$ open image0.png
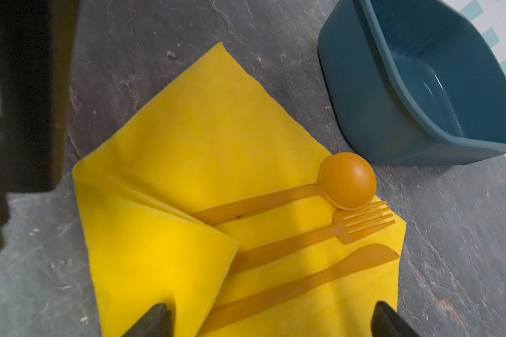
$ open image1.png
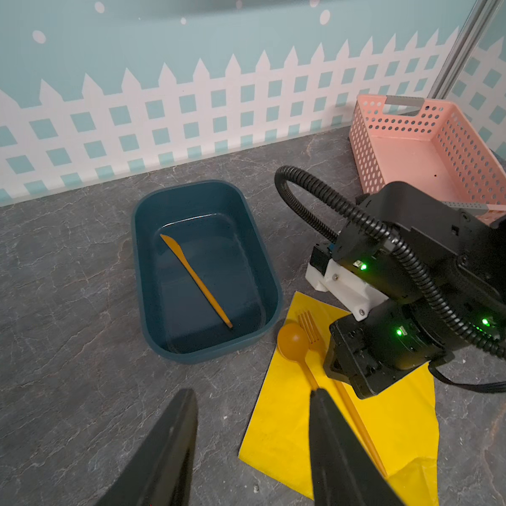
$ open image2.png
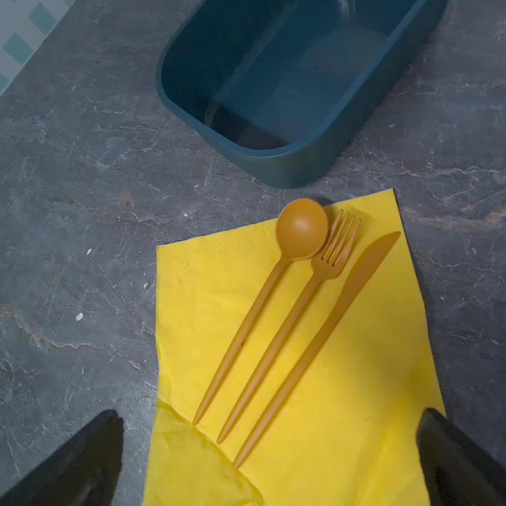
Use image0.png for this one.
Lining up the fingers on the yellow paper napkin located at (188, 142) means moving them 4.5 cm left and 3.7 cm up.
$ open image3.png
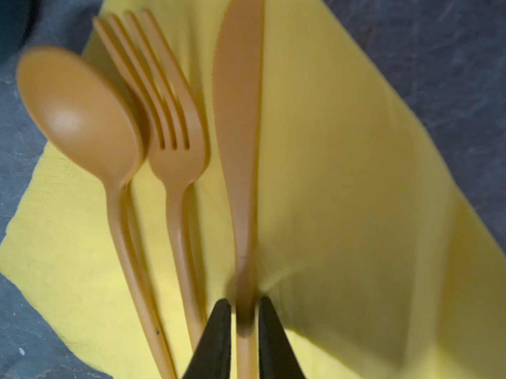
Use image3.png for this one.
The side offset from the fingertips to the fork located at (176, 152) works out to 2.2 cm left.
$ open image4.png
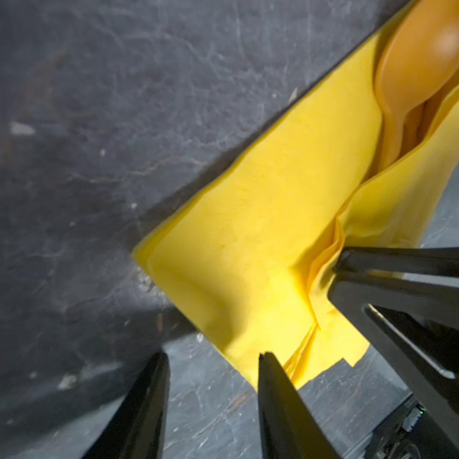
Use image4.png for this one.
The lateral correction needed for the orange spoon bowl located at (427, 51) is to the right.
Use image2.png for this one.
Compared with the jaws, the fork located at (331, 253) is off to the right.
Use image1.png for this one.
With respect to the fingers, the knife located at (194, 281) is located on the left.
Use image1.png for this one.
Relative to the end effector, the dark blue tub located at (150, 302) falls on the left.
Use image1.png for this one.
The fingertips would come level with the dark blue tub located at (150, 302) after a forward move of 22.6 cm.
